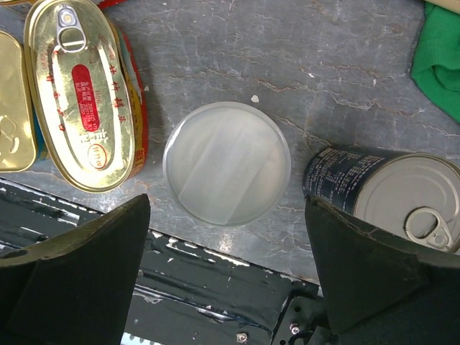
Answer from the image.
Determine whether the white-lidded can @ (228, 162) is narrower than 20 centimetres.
yes
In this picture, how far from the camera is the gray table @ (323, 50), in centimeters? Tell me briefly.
The camera sees the gray table @ (323, 50) at a depth of 25.1 centimetres.
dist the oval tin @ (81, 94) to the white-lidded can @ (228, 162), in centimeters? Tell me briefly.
The estimated distance from the white-lidded can @ (228, 162) to the oval tin @ (81, 94) is 14.3 centimetres.
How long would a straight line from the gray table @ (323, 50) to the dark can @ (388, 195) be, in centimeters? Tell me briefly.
The straight-line distance between the gray table @ (323, 50) and the dark can @ (388, 195) is 15.0 centimetres.
